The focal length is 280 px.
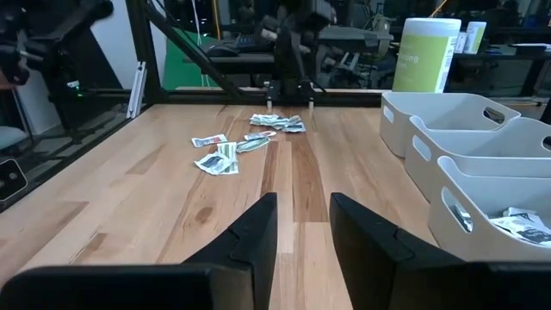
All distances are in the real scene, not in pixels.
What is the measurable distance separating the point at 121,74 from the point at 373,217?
3837mm

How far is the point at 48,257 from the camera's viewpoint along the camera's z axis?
280 mm

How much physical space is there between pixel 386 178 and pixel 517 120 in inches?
8.85

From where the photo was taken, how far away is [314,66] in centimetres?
51.8

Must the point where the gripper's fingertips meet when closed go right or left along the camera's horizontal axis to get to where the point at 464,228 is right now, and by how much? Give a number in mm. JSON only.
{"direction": "right", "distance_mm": 159}

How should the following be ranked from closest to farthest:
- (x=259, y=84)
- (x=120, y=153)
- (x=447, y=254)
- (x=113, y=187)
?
(x=447, y=254) → (x=113, y=187) → (x=120, y=153) → (x=259, y=84)

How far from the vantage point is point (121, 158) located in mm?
470

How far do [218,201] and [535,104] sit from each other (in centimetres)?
420.8

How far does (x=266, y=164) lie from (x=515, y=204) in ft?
1.088

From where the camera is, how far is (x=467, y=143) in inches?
17.57

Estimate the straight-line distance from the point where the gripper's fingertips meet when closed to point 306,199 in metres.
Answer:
0.269

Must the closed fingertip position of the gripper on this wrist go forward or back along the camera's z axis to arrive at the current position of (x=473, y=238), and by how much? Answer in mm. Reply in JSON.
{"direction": "forward", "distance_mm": 128}

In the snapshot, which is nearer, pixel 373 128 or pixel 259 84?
pixel 373 128

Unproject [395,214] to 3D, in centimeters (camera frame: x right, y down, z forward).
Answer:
(14.2, 7.4, 34.7)

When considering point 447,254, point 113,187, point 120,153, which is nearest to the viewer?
point 447,254

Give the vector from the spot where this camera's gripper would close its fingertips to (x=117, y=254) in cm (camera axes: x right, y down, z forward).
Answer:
(-18.0, 8.4, 17.7)

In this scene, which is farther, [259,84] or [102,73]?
[102,73]

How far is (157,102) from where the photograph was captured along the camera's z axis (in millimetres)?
743

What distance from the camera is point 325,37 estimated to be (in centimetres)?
106.4

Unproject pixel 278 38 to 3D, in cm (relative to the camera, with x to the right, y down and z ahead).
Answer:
(-0.6, -21.4, 51.1)

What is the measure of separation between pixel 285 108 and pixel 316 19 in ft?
0.802

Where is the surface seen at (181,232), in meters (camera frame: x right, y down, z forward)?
(-0.114, 0.087, 0.317)

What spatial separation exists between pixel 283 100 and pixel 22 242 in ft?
1.855

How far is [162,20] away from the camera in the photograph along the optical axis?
66.7cm

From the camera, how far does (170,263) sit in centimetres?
27.7

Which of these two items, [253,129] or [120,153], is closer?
[120,153]

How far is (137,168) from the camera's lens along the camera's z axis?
441 millimetres
